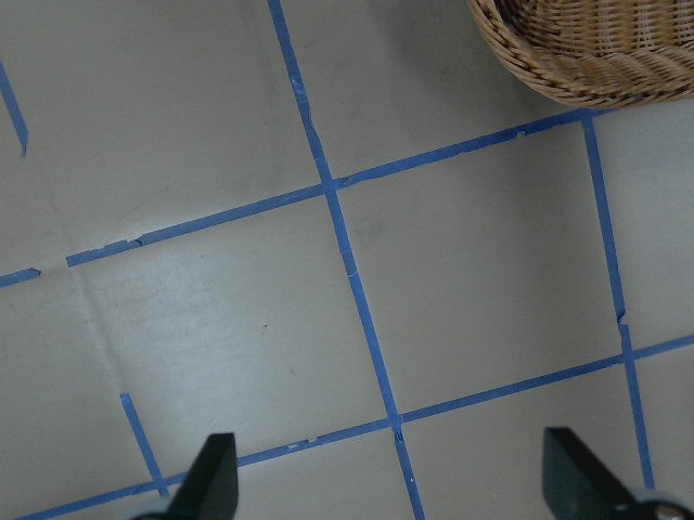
range the surface at (x=675, y=286) to the surface at (x=36, y=364) (cm): 61
range the surface at (x=221, y=213) to the surface at (x=165, y=501) (cm): 30
range the surface at (x=348, y=194) to the surface at (x=179, y=298) (cm): 18
the surface at (x=165, y=501) distance to camera (cm): 51
lens-to-surface at (x=675, y=286) distance (cm): 48
the surface at (x=221, y=213) depth (from camera) (cm): 45
the surface at (x=36, y=364) observed depth (cm): 48
measured depth of the surface at (x=179, y=298) (cm): 47
